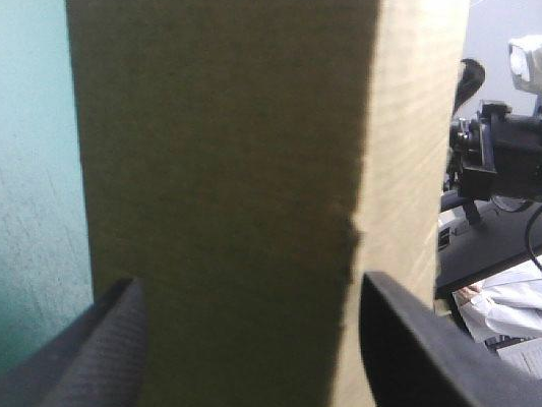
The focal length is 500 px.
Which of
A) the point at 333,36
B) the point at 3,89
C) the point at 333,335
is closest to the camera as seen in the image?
the point at 333,36

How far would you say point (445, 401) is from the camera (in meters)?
0.08

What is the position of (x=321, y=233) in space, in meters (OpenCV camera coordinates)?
(0.012, 0.007, 0.123)

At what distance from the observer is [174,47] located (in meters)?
0.12

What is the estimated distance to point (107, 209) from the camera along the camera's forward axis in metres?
0.15

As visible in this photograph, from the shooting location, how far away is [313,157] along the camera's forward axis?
11.8cm

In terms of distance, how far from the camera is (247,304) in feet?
0.46

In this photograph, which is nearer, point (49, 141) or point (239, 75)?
point (239, 75)

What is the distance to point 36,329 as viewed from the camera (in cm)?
37.4

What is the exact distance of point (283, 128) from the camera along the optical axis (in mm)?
119

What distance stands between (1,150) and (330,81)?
382 mm

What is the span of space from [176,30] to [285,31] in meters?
0.03

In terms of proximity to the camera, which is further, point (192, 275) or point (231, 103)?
point (192, 275)

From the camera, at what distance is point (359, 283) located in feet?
0.42

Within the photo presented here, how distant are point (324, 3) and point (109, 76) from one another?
0.06 metres

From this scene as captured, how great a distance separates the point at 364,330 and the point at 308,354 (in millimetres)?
25

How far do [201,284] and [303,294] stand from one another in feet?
0.10

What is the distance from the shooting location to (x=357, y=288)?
128 millimetres

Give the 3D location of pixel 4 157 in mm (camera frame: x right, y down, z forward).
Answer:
(-221, -39, 410)

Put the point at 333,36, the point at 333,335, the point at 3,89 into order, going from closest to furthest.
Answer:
the point at 333,36 → the point at 333,335 → the point at 3,89

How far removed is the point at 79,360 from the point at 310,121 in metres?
0.07

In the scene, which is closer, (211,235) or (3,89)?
(211,235)

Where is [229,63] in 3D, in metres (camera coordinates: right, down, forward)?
(-0.010, -0.034, 0.119)
